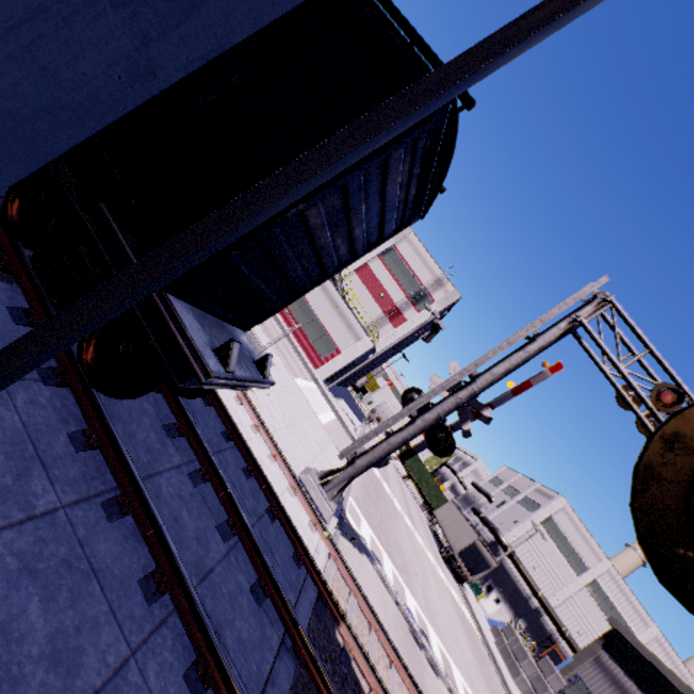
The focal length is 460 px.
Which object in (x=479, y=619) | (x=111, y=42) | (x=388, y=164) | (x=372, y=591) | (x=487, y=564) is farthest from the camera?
(x=487, y=564)

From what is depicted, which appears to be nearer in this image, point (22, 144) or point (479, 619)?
point (22, 144)

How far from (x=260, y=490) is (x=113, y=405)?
3804 mm

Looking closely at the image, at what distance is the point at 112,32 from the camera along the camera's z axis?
203 cm

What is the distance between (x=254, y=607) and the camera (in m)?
5.95

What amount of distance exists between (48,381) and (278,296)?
10.4 ft

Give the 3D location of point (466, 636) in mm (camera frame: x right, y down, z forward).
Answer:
(6355, 15323, 26559)

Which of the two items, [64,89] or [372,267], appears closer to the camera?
[64,89]

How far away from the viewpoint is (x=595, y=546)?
57100mm

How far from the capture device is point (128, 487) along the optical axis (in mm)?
4667

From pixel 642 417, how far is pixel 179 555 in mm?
11725

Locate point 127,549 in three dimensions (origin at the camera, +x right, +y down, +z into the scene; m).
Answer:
(-2.00, 1.81, 4.33)

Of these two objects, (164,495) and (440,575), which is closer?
(164,495)

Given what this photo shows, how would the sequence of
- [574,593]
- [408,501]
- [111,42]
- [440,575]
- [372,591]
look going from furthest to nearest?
1. [574,593]
2. [408,501]
3. [440,575]
4. [372,591]
5. [111,42]

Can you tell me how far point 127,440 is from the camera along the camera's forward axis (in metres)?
5.35

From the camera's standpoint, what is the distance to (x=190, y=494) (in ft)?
19.9

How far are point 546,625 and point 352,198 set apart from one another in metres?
65.2

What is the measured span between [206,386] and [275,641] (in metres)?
3.25

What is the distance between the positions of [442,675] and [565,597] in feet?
166

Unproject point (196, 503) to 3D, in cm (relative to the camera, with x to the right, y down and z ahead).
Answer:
(-193, 196, 607)

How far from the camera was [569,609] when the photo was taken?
186 ft

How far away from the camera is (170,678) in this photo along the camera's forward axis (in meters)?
3.97

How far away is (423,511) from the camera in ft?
213
